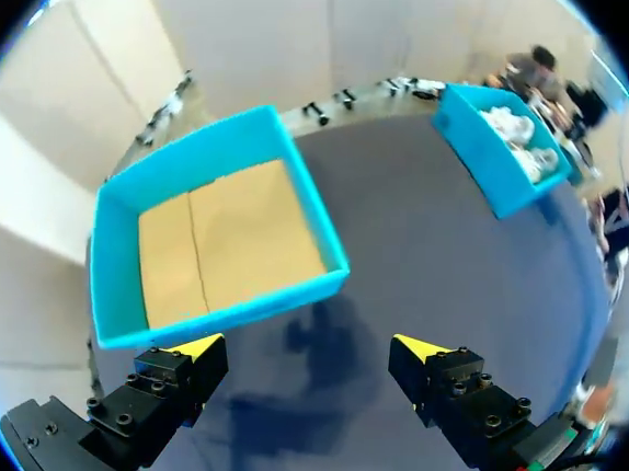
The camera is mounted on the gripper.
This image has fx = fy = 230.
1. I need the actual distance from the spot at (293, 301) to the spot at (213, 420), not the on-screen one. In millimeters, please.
281 mm
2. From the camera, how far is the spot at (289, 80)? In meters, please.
1.225 m
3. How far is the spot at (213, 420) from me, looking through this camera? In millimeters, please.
280 mm
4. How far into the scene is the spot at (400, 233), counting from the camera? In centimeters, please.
40.0 cm
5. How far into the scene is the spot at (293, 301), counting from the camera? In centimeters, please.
28.2 cm
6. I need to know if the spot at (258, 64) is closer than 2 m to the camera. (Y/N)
Y
